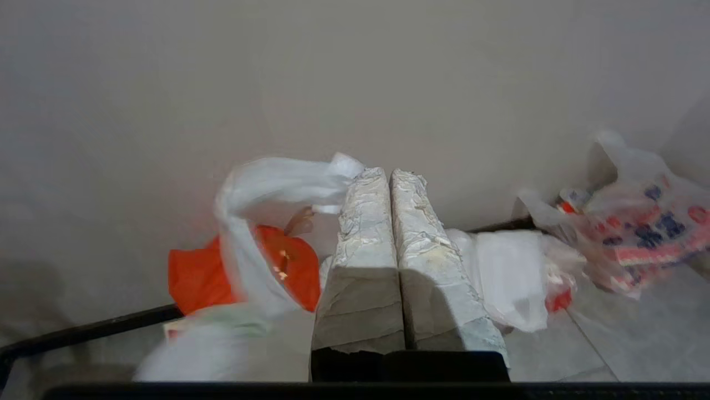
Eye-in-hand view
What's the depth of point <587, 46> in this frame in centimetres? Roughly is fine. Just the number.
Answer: 63
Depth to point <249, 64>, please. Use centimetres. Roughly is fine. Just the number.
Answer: 50
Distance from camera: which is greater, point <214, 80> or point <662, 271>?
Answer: point <662, 271>
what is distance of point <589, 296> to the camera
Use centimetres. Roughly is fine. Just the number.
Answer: 84
